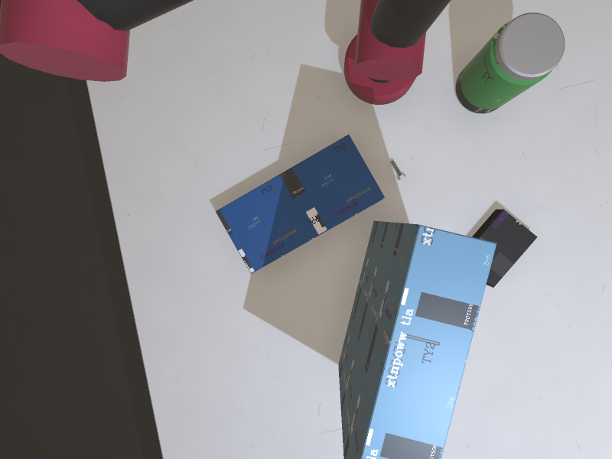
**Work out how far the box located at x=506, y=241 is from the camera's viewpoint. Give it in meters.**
0.570 meters from the camera.

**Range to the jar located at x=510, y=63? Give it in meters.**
0.443 meters from the camera.

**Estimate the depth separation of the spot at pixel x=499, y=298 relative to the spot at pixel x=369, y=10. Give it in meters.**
The spot at pixel x=499, y=298 is 0.139 meters farther back.

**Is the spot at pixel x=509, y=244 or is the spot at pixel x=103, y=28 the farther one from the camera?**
I think the spot at pixel x=509, y=244.

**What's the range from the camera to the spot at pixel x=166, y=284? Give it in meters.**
0.623 meters or so.

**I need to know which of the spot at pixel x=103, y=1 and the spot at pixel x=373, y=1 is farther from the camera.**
Farther: the spot at pixel x=373, y=1

